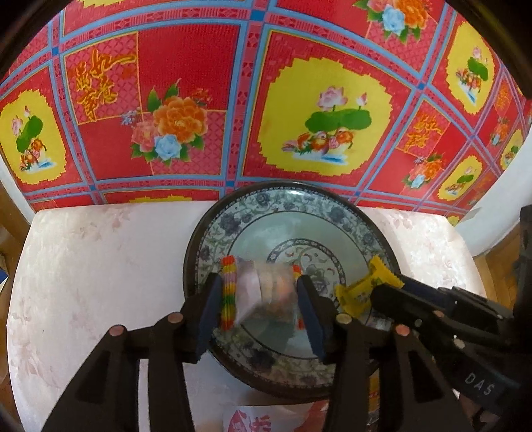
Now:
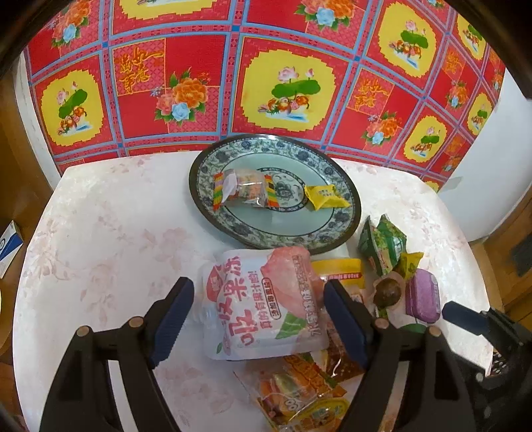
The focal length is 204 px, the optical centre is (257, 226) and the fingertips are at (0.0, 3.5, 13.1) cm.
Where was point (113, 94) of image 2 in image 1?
[72, 122]
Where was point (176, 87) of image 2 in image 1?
[158, 112]
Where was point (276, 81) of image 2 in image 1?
[314, 107]
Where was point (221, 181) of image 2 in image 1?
[232, 275]
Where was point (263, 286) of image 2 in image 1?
out of view
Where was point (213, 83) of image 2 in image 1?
[216, 106]
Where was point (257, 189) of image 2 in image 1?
[287, 301]
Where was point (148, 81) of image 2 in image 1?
[115, 102]
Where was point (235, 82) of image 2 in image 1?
[251, 104]
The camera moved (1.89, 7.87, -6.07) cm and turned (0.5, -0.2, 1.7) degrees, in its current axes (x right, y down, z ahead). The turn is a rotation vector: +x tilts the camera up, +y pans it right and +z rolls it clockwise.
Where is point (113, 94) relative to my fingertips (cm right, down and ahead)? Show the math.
Match in image 1: (72, 122)
Lens distortion: too large to triangulate
Depth ≈ 15.9 cm
Right of the camera ≈ -17.4 cm
Down from the camera ≈ -15.9 cm
From the fingertips = (right, down, depth) − fingertips = (-17.4, -15.9, 15.9) − (0.0, 3.5, 13.1) = (-17.4, -19.4, 2.8) cm
If I closed now, would that point be between the fingertips? no
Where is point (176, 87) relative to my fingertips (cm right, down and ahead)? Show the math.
Match in image 1: (158, 112)
Lens distortion: too large to triangulate
Depth ≈ 17.9 cm
Right of the camera ≈ -9.3 cm
Down from the camera ≈ -15.8 cm
From the fingertips = (right, down, depth) − fingertips = (-9.3, -15.8, 17.9) − (0.0, 3.5, 13.1) = (-9.3, -19.3, 4.8) cm
If I closed now, would that point be between the fingertips? no
